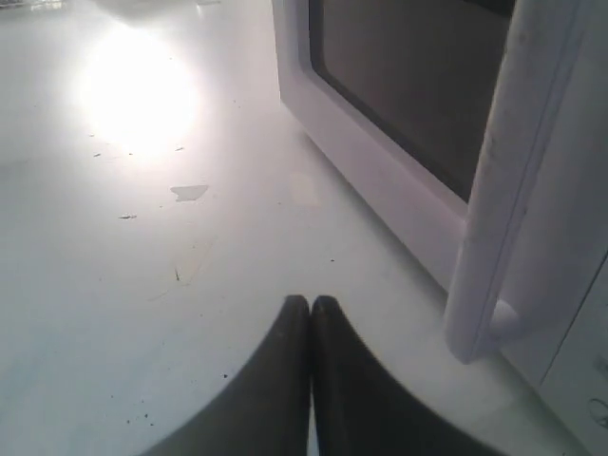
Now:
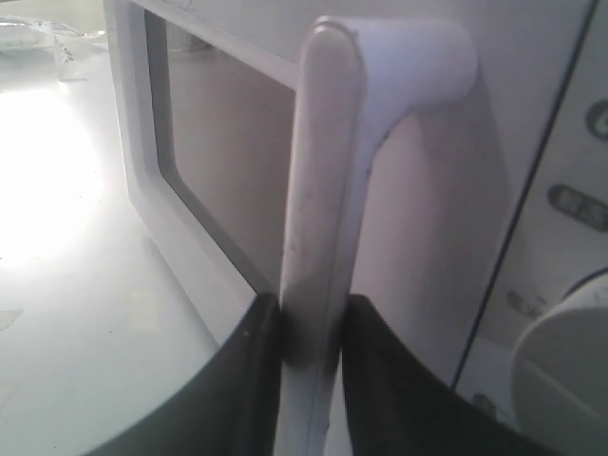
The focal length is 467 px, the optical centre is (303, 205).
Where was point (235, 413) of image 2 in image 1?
on the gripper
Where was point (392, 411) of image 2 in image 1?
on the gripper
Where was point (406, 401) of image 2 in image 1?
on the gripper
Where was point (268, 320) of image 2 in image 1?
on the gripper
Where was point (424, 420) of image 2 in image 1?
on the gripper
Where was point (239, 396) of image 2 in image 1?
on the gripper
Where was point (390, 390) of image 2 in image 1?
on the gripper
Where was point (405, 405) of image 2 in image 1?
on the gripper
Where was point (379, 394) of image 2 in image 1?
on the gripper
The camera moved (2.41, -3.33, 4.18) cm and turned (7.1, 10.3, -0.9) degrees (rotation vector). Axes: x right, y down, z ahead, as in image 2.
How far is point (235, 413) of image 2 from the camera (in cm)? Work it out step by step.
Match in image 1: it moves with the camera, so can't triangulate
Depth by eye ≈ 6.9 cm
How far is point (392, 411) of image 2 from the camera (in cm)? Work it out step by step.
Match in image 1: it moves with the camera, so can't triangulate
Depth by eye ≈ 7.0 cm
